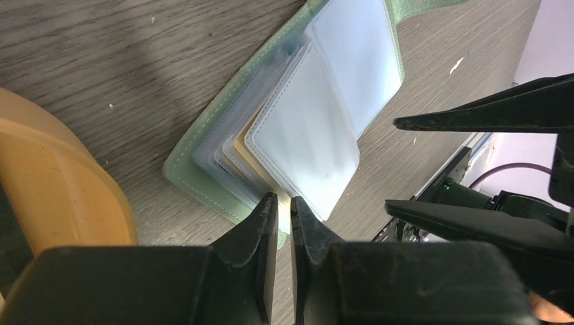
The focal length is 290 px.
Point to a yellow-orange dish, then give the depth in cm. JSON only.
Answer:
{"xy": [54, 183], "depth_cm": 9.6}

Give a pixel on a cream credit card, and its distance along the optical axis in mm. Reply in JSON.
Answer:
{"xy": [248, 153], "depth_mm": 124}

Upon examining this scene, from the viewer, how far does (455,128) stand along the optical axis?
12.8cm

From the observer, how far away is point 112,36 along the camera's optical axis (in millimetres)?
93

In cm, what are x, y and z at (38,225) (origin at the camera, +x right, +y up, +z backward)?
(-8.3, -2.1, -9.7)

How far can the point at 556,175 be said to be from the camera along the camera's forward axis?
0.143 meters

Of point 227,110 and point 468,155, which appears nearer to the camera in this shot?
point 227,110

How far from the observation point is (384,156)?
268mm

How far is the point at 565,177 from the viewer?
0.139 meters

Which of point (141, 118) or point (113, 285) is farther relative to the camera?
point (141, 118)

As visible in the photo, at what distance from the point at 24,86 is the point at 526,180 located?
2.636 feet

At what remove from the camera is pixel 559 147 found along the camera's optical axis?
0.142 meters

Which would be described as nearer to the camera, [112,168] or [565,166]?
[112,168]

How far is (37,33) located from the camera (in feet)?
0.266

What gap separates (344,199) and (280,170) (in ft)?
0.409

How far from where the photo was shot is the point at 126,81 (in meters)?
0.101

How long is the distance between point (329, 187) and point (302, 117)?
2.15 inches

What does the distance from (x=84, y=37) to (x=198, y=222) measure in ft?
0.302

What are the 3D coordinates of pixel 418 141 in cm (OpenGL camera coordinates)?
(14.1, 2.5, -31.1)
